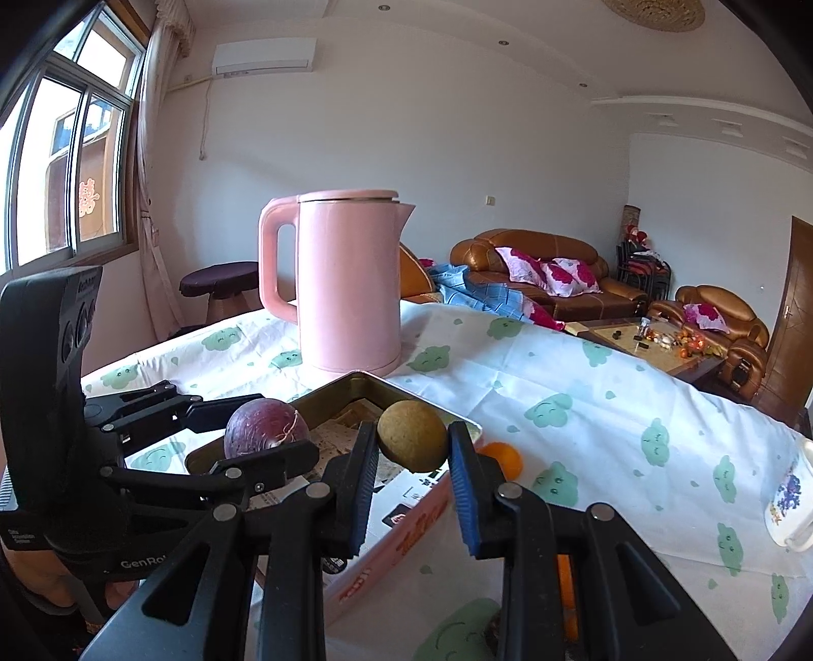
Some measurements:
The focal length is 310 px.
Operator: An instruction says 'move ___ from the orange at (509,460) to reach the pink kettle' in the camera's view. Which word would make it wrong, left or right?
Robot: right
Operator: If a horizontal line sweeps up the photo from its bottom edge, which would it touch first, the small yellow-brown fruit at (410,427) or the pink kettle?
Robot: the small yellow-brown fruit
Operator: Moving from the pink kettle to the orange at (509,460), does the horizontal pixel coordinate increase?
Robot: yes
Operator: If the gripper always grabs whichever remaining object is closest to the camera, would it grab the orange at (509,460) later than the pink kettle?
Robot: no
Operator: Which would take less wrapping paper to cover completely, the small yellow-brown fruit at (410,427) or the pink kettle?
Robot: the small yellow-brown fruit
